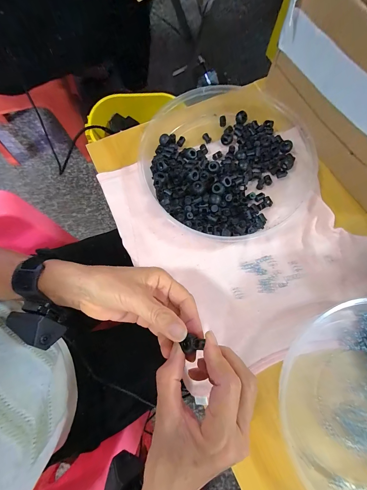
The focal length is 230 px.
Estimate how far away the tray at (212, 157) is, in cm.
32.9
